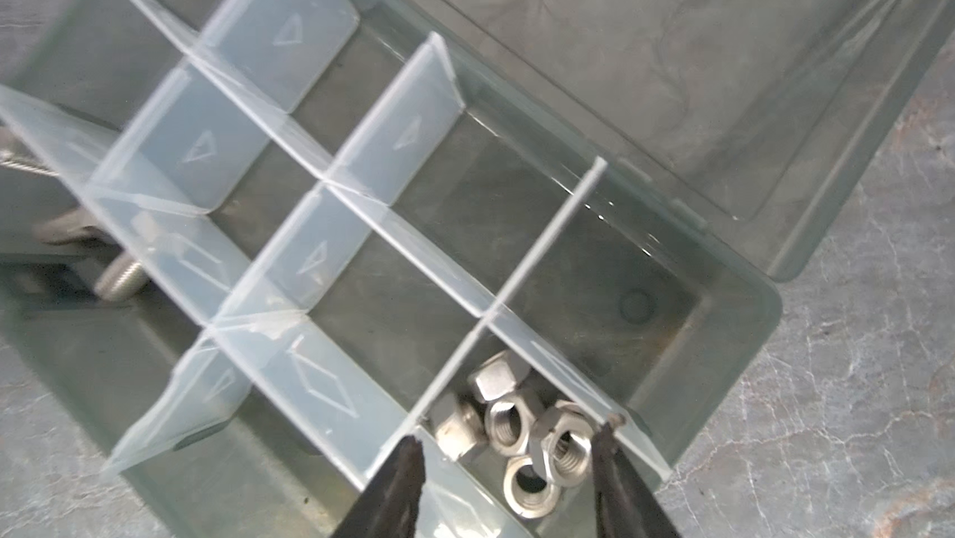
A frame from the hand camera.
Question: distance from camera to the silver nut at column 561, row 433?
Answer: Around 0.154 m

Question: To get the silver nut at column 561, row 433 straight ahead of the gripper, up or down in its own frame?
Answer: Down

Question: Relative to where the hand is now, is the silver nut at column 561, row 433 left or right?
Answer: Right

